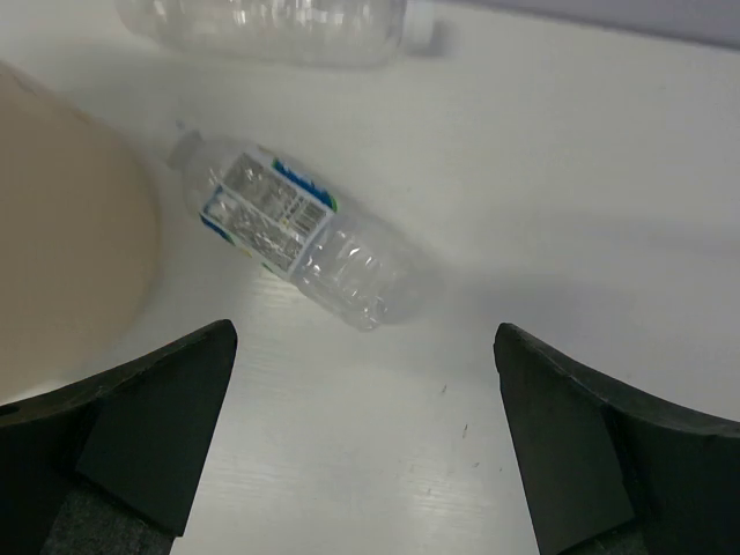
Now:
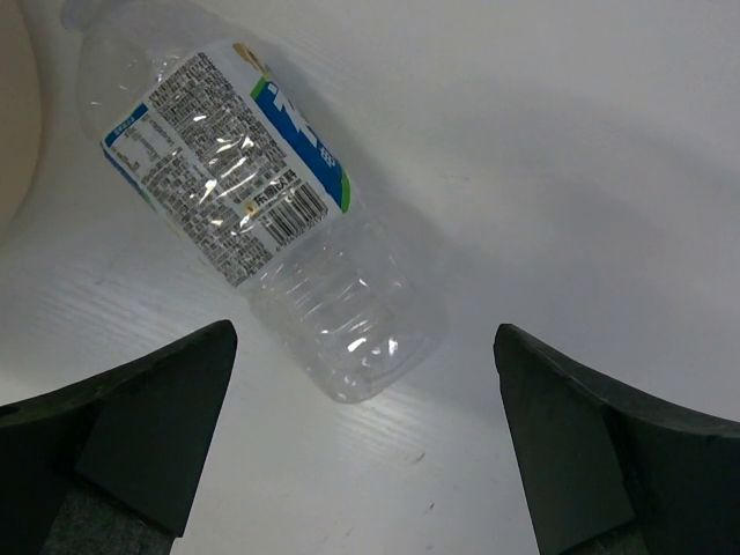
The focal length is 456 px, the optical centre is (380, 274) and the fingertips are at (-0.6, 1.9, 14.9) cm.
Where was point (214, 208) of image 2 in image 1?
[266, 228]
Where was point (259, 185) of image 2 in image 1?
[286, 208]
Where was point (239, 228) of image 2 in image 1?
[281, 234]
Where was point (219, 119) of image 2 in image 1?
[258, 182]
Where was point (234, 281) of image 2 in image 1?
[285, 267]
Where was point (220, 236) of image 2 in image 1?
[272, 242]
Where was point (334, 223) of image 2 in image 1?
[332, 219]
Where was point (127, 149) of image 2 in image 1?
[215, 210]
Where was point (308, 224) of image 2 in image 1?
[317, 222]
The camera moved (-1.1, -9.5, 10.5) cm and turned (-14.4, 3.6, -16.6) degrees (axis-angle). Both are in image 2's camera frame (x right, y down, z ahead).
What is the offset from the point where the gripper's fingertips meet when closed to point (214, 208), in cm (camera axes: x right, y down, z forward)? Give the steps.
In image 1: (266, 228)
Lens distortion: small
With the camera's turn undone = (266, 228) rotated by (14.4, -3.6, 16.6) degrees = (263, 67)
Parallax in y = 67 - 208 = -141 px
Pixels from centre = 67 - 274 = -207 px
Depth = (focal length * move down - pixels from centre * move ahead) / parallax = (456 * (-9.5) - (-207) * 10.5) / (-141) = (-4332 - (-2173.5)) / (-141) = -2158.5 / (-141) = 15.3 cm
Right of the camera = (x - centre x) * depth / focal length = (214 - 380) * 15.3 / 456 = -5.6 cm
Down from the camera = (y - centre y) * depth / focal length = (208 - 274) * 15.3 / 456 = -2.2 cm
From the fingertips = (right, down, depth) - fingertips = (-5.6, -2.2, 15.3) - (-0.6, 1.9, 14.9) = (-5.0, -4.1, 0.4) cm
Between the fingers? no
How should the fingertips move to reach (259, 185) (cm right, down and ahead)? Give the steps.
In image 1: (286, 208)
Lens distortion: small
With the camera's turn undone = (286, 208) rotated by (14.4, -3.6, 16.6) degrees = (290, 52)
Parallax in y = 52 - 185 = -133 px
Pixels from centre = 52 - 274 = -222 px
Depth = (focal length * move down - pixels from centre * move ahead) / parallax = (456 * (-9.5) - (-222) * 10.5) / (-133) = (-4332 - (-2331)) / (-133) = -2001 / (-133) = 15.0 cm
Right of the camera = (x - centre x) * depth / focal length = (259 - 380) * 15.0 / 456 = -4.0 cm
Down from the camera = (y - centre y) * depth / focal length = (185 - 274) * 15.0 / 456 = -2.9 cm
From the fingertips = (right, down, depth) - fingertips = (-4.0, -2.9, 15.0) - (-0.6, 1.9, 14.9) = (-3.4, -4.8, 0.1) cm
Between the fingers? no
